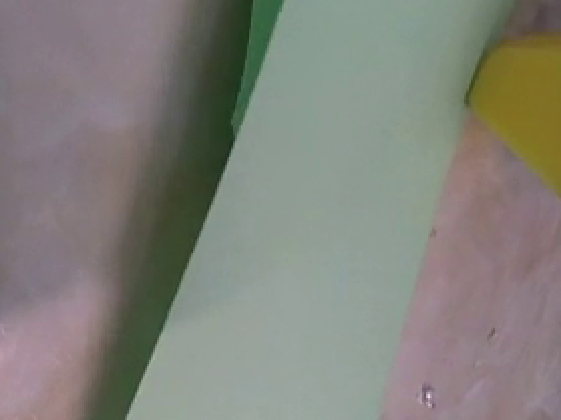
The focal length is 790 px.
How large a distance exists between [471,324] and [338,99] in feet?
0.40

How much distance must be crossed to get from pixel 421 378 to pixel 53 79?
159 millimetres

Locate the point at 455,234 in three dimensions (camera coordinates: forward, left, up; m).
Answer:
(0.219, -0.044, -0.007)

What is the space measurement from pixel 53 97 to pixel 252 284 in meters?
0.06

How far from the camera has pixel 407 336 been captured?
0.21m

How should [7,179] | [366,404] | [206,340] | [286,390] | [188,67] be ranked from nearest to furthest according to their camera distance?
[7,179]
[188,67]
[206,340]
[286,390]
[366,404]

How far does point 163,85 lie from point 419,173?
89 mm

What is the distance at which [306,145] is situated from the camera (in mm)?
145

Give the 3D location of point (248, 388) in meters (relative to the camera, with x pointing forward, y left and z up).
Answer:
(0.151, 0.006, -0.034)

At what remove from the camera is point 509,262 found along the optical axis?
0.26 meters

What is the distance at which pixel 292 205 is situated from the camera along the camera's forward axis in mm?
147

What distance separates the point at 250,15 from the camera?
0.12m

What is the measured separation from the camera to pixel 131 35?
10.4 cm

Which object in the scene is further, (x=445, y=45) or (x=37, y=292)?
(x=445, y=45)

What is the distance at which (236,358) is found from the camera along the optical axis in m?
0.14

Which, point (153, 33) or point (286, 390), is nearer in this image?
point (153, 33)

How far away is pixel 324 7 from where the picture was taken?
13.8 centimetres

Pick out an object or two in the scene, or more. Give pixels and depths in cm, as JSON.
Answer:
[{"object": "paper", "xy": [320, 258], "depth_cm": 16.1}]
